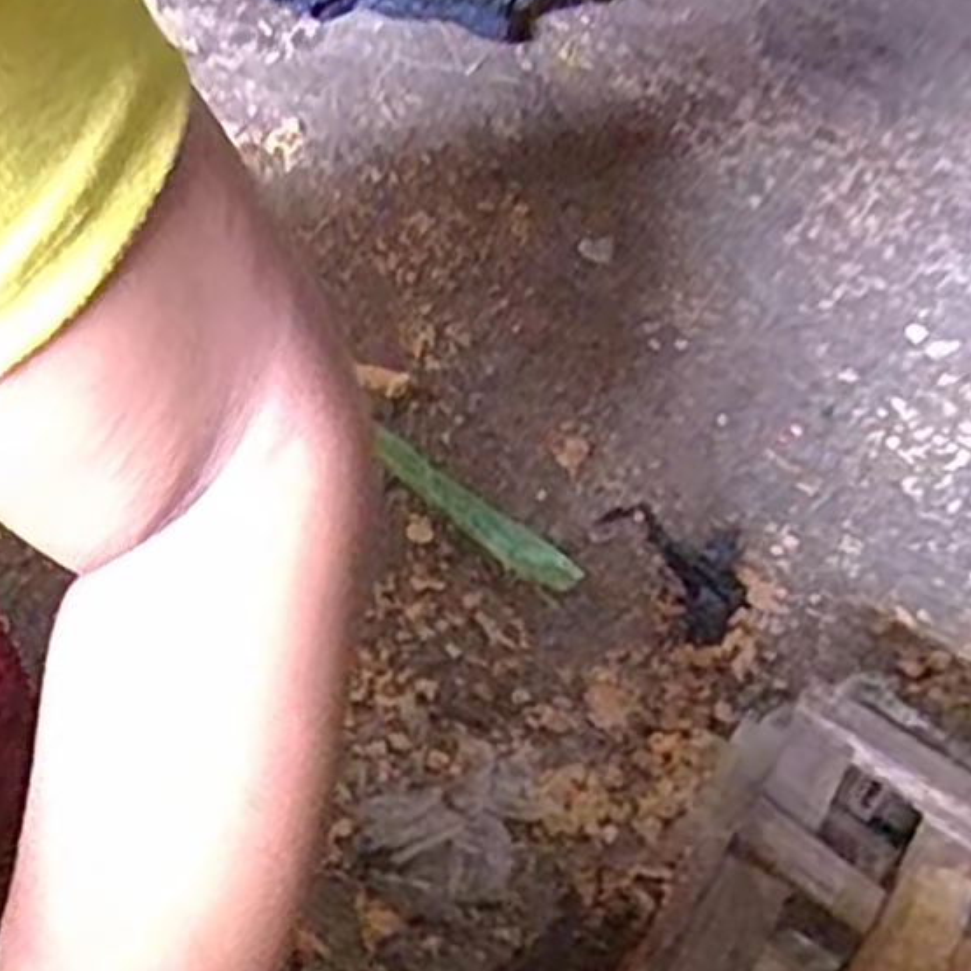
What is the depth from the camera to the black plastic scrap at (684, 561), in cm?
77.1
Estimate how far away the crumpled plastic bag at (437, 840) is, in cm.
64.3
